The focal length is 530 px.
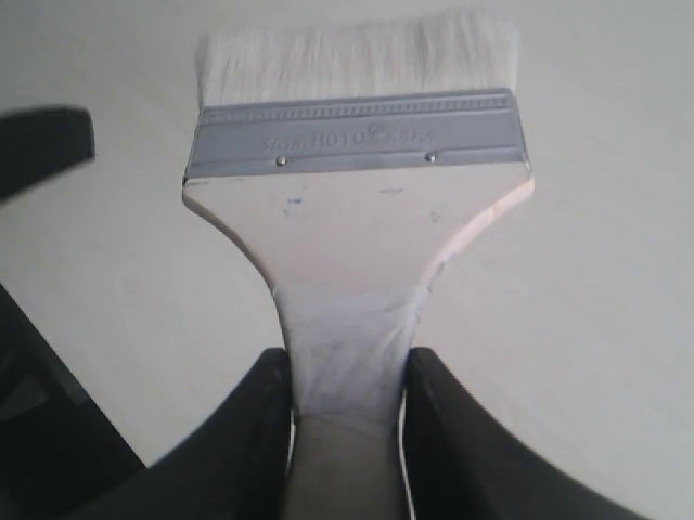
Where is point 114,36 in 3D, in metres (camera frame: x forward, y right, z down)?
(0.466, -0.199, -0.175)

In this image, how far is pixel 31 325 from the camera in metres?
0.426

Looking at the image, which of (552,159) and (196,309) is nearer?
(552,159)

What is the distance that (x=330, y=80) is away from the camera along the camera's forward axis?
5.35 inches

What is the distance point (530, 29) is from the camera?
37.7 centimetres

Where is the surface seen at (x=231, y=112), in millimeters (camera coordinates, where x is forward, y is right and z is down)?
(135, -29, -32)

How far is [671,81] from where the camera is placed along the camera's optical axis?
348mm

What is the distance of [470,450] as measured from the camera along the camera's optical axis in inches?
3.04

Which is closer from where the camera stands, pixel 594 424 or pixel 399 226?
pixel 399 226

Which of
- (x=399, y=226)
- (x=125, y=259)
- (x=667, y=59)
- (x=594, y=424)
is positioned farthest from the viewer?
(x=125, y=259)

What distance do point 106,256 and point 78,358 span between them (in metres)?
0.079

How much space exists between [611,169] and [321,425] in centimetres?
31.1

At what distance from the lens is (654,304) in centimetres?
32.3

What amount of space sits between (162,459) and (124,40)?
467mm

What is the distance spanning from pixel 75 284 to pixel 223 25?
0.786ft

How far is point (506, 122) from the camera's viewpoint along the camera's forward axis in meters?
0.126

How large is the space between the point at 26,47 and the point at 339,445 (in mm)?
529

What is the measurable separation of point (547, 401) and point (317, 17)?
1.055 feet

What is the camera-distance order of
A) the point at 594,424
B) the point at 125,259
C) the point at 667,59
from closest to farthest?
the point at 594,424, the point at 667,59, the point at 125,259

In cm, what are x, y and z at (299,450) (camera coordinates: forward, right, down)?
(9.9, -0.8, 3.9)

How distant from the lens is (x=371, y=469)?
0.313 feet

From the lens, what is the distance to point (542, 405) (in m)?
0.326
